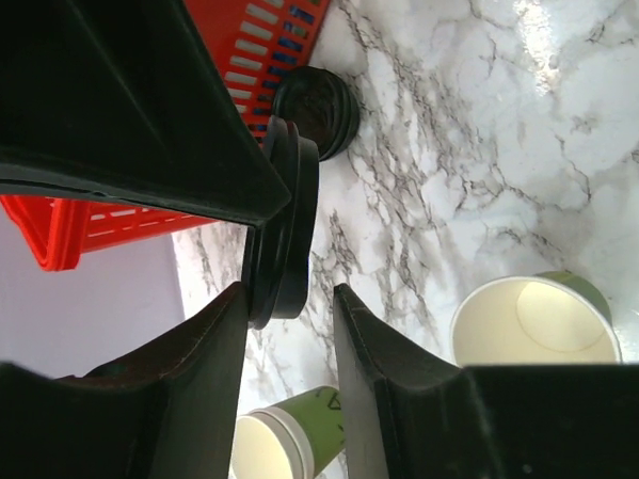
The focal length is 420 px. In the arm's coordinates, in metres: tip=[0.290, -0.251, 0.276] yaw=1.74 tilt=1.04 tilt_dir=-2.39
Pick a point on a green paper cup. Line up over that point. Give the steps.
Green paper cup: pixel (547, 317)
Where the gripper would land: (290, 294)
Gap right in the picture ≈ 0.022 m
Gap up in the picture ≈ -0.053 m
Picture right, in the arm's axes = (cos(yaw), sin(yaw)) = (cos(1.74), sin(1.74)) = (-0.168, 0.986)
Picture up, in the arm's axes = (-sin(yaw), cos(yaw)) = (-0.986, -0.168)
Move = gap right · picture right + gap up · picture up = 0.022 · (-0.168, 0.986) + (-0.053) · (-0.986, -0.168) = (0.049, 0.031) m
New position = tip + move = (0.290, -0.251) + (0.049, 0.031) = (0.339, -0.220) m
Distance to move = √(0.049² + 0.031²) = 0.058 m
Lined up to begin with (within 0.02 m)? 0.058 ≥ 0.02, so no
